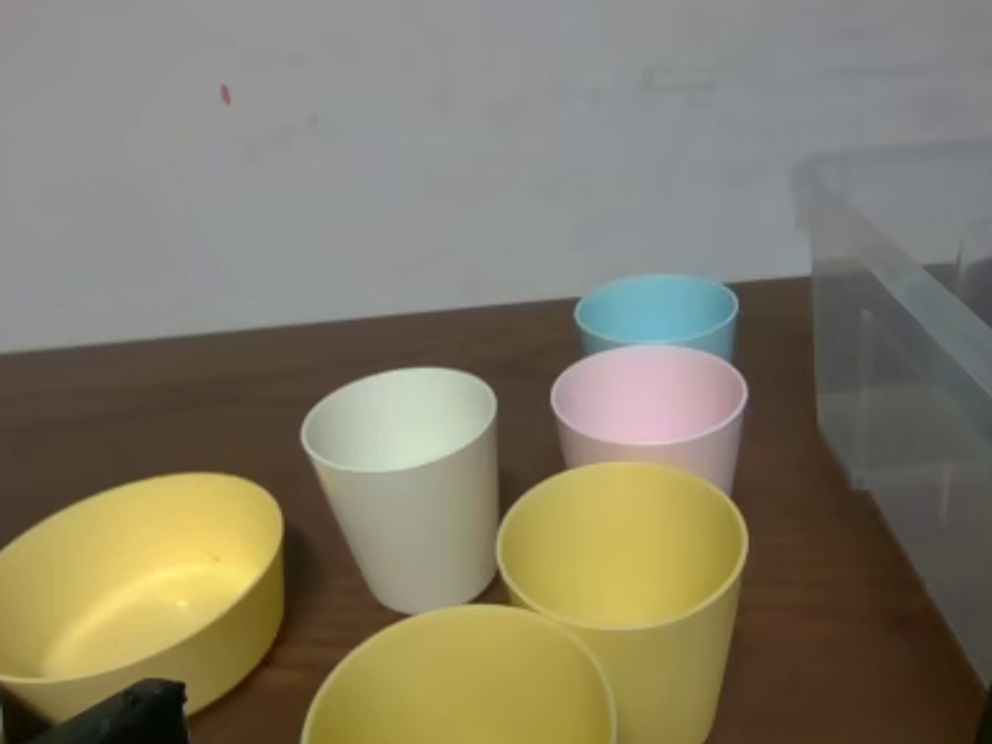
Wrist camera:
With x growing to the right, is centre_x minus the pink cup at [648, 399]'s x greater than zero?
no
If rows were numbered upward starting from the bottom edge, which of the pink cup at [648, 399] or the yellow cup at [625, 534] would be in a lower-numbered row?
the yellow cup
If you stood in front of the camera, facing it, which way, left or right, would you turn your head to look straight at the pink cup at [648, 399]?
left
